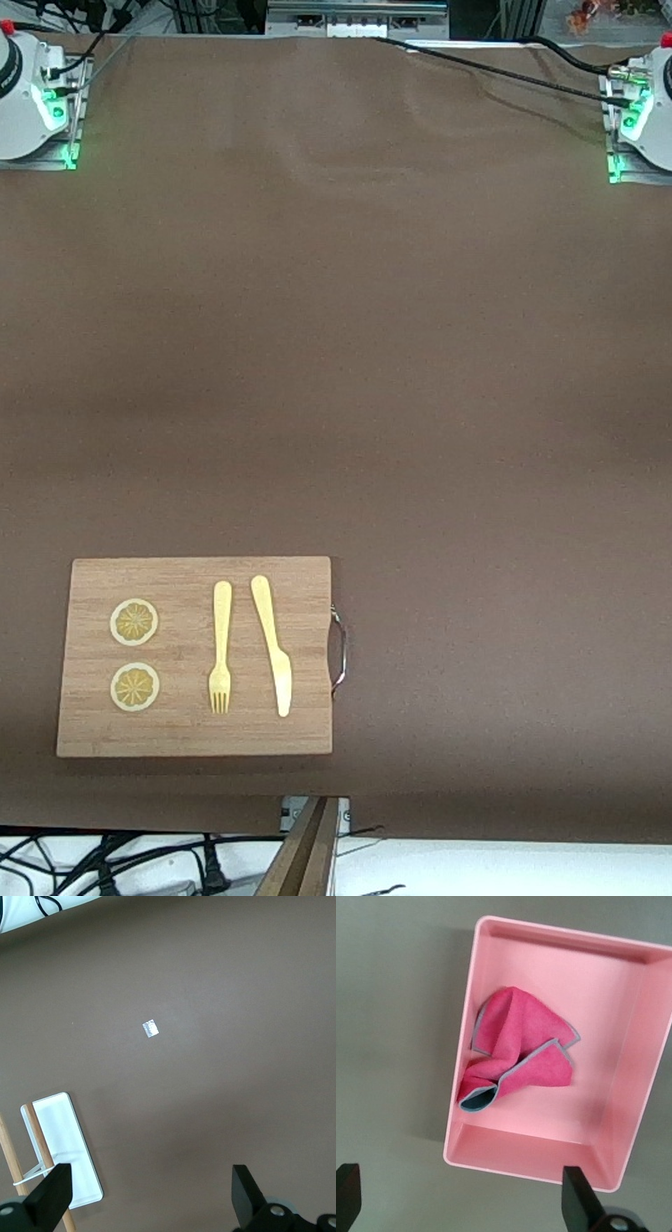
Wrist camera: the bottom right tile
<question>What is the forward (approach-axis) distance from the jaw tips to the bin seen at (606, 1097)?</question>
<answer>Looks like 36.0 cm.</answer>
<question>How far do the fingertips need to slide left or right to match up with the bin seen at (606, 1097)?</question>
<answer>19.8 cm right to line up with the bin seen at (606, 1097).</answer>
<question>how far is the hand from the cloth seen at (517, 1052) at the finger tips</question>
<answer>33.7 cm away.</answer>
